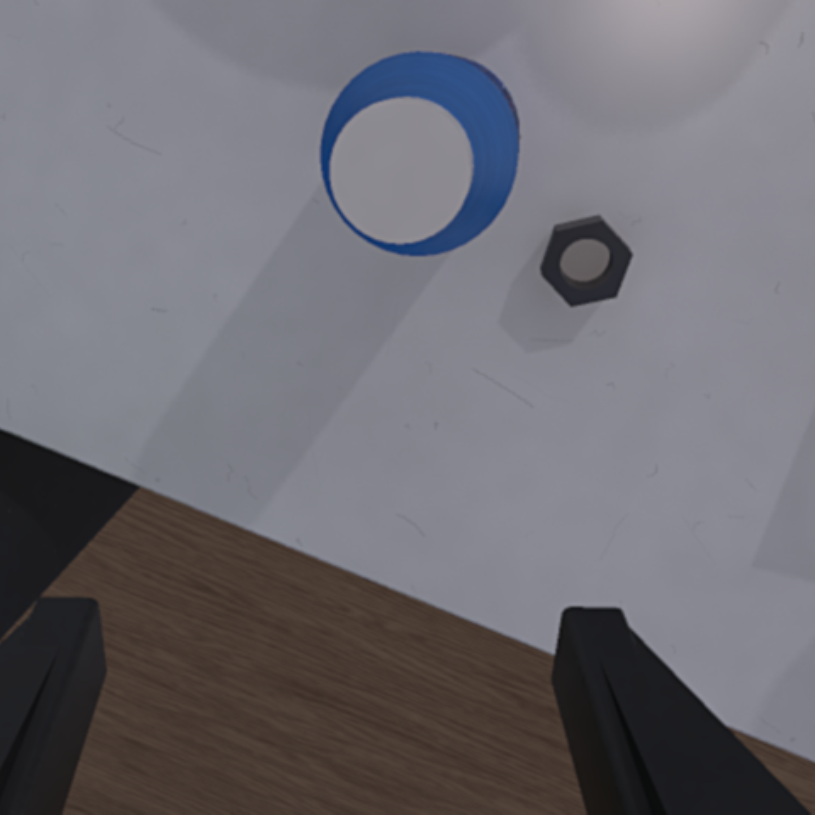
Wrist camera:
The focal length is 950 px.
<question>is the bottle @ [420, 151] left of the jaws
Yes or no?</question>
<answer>No.</answer>
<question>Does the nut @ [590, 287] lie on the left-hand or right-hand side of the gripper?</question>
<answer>Right.</answer>
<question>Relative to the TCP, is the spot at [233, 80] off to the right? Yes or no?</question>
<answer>No.</answer>
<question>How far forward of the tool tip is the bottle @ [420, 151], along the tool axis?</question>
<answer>Roughly 118 millimetres.</answer>
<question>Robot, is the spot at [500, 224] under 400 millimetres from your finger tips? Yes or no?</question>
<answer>Yes.</answer>
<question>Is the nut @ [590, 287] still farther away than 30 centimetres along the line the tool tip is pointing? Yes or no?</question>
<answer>No.</answer>
